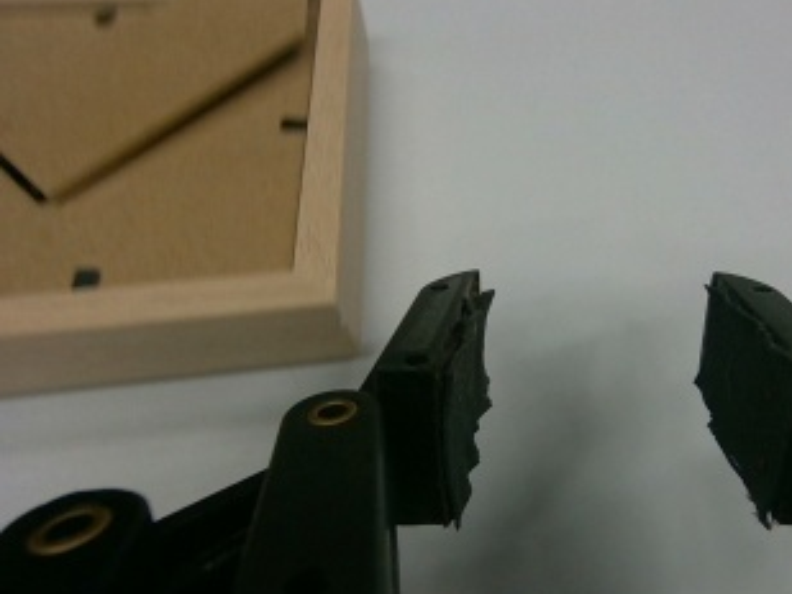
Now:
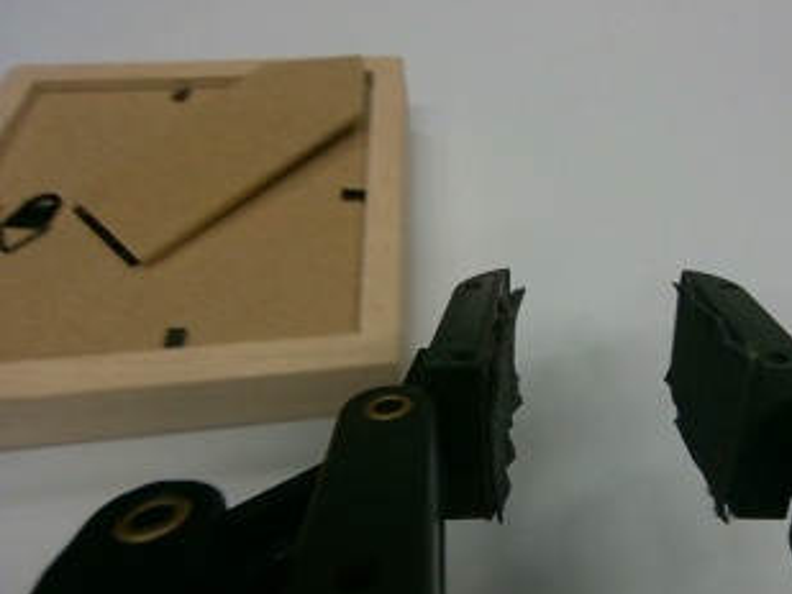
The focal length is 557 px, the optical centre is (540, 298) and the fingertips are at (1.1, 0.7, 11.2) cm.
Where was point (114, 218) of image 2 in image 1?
[19, 151]
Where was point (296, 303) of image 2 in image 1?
[224, 240]
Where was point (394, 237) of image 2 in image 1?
[337, 169]
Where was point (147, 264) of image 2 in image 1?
[57, 201]
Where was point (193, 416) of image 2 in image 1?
[111, 368]
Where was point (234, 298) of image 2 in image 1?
[155, 236]
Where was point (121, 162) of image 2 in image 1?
[30, 89]
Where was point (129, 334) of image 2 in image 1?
[33, 276]
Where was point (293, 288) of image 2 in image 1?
[222, 224]
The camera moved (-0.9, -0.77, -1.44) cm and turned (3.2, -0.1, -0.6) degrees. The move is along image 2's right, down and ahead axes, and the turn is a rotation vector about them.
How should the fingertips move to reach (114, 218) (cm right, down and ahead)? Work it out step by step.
In image 1: (19, 151)
Lens distortion: small
Corrected for the turn = (19, 151) rotated by (-3.2, 0.1, 0.6) degrees = (29, 179)
Shift in x = 29 - 114 = -85 px
Pixels from centre = 29 - 540 = -511 px
Depth = (focal length * move right - pixels from centre * move ahead) / shift = (557 * (-0.9) - (-511) * (-1.44)) / (-85) = (-501.3 - 735.84) / (-85) = -1237.14 / (-85) = 14.6 cm
Right of the camera = (x - centre x) * depth / focal length = (114 - 540) * 14.6 / 557 = -11.2 cm
Down from the camera = (y - centre y) * depth / focal length = (218 - 298) * 14.6 / 557 = -2.1 cm
Offset = (right, down, depth) - fingertips = (-11.2, -2.1, 14.6) - (1.1, 0.7, 11.2) = (-12.3, -2.8, 3.4) cm
Would the fingertips close on that exact spot? no
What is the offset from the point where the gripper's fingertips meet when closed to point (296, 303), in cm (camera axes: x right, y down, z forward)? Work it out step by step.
In image 1: (224, 240)
Lens distortion: small
Corrected for the turn = (224, 240) rotated by (-3.2, 0.1, 0.6) degrees = (227, 268)
Shift in x = 227 - 296 = -69 px
Pixels from centre = 227 - 540 = -313 px
Depth = (focal length * move right - pixels from centre * move ahead) / shift = (557 * (-0.9) - (-313) * (-1.44)) / (-69) = (-501.3 - 450.72) / (-69) = -952.02 / (-69) = 13.8 cm
Right of the camera = (x - centre x) * depth / focal length = (296 - 540) * 13.8 / 557 = -6.0 cm
Down from the camera = (y - centre y) * depth / focal length = (303 - 298) * 13.8 / 557 = 0.1 cm
Offset = (right, down, depth) - fingertips = (-6.0, 0.1, 13.8) - (1.1, 0.7, 11.2) = (-7.1, -0.6, 2.6) cm
Would the fingertips close on that exact spot? no
